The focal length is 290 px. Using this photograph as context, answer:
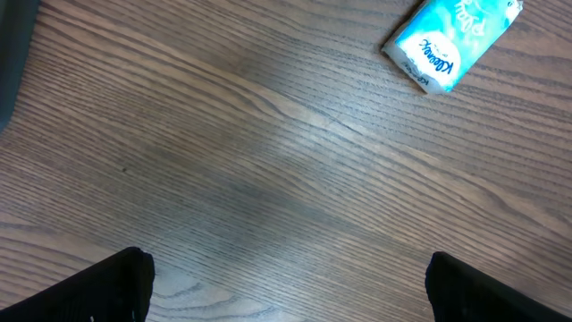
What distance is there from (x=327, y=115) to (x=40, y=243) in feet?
0.79

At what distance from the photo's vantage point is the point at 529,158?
23.2cm

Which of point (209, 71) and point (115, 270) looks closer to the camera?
point (115, 270)

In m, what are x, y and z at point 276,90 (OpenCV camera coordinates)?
(-0.008, -0.052, 0.214)

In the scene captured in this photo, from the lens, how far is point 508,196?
9.29 inches

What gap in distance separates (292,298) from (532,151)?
228 millimetres

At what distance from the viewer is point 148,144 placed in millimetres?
215

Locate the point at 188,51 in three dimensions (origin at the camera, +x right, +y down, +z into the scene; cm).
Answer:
(-7.1, -7.9, 20.7)

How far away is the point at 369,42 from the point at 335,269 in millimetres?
179

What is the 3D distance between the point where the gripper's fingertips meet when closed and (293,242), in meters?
0.14

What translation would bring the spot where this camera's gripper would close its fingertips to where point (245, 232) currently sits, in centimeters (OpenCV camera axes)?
(-3.2, 2.2, 13.3)

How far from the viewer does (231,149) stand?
0.22 metres

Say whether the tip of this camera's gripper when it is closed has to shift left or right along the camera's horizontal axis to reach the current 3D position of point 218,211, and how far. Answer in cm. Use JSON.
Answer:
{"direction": "left", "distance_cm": 5.2}

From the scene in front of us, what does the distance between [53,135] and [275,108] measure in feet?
0.54

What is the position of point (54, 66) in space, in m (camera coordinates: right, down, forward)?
(-0.165, -0.067, 0.203)

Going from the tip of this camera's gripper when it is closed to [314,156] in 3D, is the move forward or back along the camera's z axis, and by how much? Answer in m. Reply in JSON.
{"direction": "forward", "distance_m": 0.127}

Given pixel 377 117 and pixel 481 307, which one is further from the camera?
pixel 377 117

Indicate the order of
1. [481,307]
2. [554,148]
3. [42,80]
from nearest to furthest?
[481,307], [42,80], [554,148]

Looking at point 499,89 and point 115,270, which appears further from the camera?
point 499,89

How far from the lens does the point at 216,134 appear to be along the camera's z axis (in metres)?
0.22

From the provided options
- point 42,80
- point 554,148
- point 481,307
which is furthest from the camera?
point 554,148

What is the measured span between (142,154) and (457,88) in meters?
0.24

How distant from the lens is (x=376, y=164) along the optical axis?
22.6cm

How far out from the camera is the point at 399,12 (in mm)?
211

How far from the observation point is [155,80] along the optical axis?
208mm

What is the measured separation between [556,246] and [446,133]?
0.465 feet

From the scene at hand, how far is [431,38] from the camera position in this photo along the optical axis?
0.614 ft
